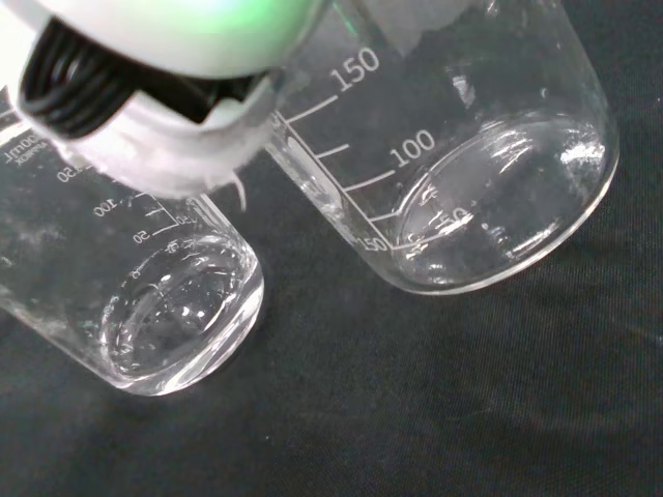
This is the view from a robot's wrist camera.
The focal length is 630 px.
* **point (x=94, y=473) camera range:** 7.5 inches.
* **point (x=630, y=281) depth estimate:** 6.1 inches.
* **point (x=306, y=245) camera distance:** 8.5 inches.
